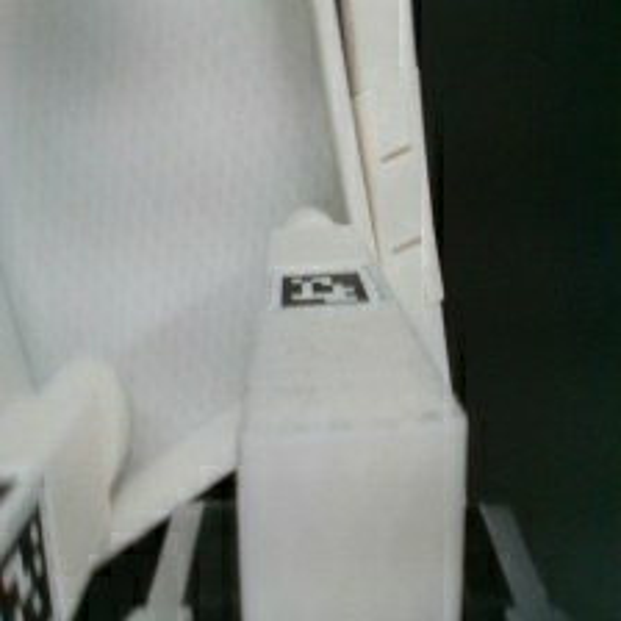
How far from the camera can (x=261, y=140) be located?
0.604 ft

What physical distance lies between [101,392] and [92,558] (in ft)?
0.12

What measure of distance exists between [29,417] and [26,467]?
0.090 ft

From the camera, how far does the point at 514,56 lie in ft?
0.61

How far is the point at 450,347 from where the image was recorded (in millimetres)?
200

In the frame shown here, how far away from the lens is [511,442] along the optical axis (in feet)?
0.68

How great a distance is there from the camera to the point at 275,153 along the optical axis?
18.5 cm

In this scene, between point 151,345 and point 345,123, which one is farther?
point 151,345

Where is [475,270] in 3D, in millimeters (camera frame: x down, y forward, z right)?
(-9, 197, 72)

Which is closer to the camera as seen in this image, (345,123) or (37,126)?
(345,123)

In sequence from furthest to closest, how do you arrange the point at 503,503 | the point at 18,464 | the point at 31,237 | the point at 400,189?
the point at 503,503, the point at 31,237, the point at 400,189, the point at 18,464

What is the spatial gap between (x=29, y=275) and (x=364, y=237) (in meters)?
0.14

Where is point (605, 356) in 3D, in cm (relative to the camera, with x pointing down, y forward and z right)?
(1.3, 20.5, 13.6)

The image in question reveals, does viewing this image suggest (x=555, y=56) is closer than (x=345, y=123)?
No

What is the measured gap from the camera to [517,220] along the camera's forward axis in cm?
19.5

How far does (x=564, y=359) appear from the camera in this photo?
20.4cm

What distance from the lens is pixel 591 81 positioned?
0.623 ft

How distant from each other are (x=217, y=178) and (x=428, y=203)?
8.7cm

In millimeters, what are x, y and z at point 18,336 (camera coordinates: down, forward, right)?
(8, 189, -128)

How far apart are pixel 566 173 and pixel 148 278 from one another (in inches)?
7.28

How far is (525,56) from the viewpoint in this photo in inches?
7.37

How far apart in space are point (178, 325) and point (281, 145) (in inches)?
2.48

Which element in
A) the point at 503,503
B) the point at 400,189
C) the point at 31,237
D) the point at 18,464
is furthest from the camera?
the point at 503,503
